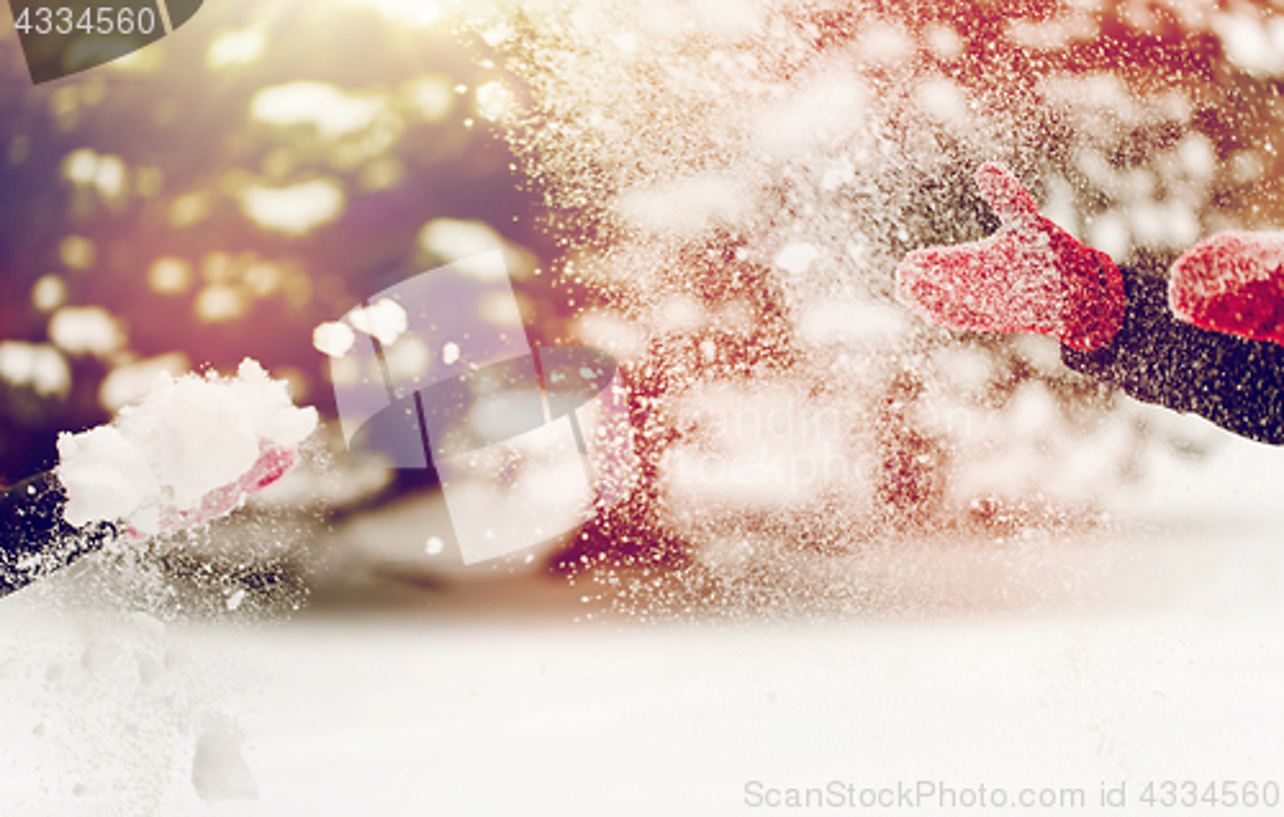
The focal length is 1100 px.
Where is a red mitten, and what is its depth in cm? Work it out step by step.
Position in the image: (1018, 276)
Edge pixels: (910, 255), (1123, 296)
Size in the image = √((1123 − 910)² + (296 − 255)²) = 217 px
True size ≈ 21.0 cm
Distance from the camera = focal length × true size ÷ size in the image = 1100 × 21.0 ÷ 217 = 106.5 cm
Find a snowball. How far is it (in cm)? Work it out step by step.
Position in the image: (181, 450)
Edge pixels: (68, 494), (314, 409)
Size in the image = √((314 − 68)² + (494 − 409)²) = 260 px
True size ≈ 22.9 cm
Distance from the camera = focal length × true size ÷ size in the image = 1100 × 22.9 ÷ 260 = 96.9 cm
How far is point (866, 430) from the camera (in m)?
1.011
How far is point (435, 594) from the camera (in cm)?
101.2
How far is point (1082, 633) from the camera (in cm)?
108.4
